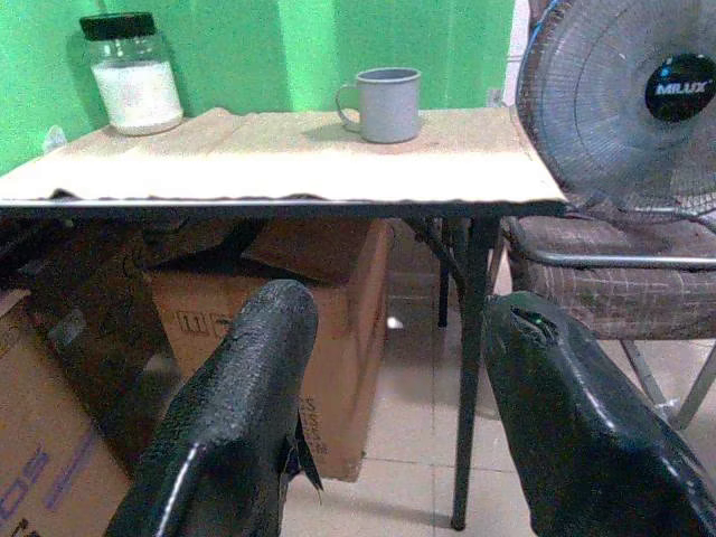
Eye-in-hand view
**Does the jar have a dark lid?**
Yes, it does

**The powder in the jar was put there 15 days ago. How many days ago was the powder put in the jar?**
The powder was put in the jar 15 days ago.

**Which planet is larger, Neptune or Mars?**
Neptune

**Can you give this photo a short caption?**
A mug and a jar sit on a cardboard-covered table beside a fan, with black gripper fingers in front.

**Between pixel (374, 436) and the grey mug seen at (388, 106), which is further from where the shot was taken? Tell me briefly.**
Pixel (374, 436).

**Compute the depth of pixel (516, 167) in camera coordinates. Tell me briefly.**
Around 49.8 cm.

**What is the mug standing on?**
A table covered with cardboard

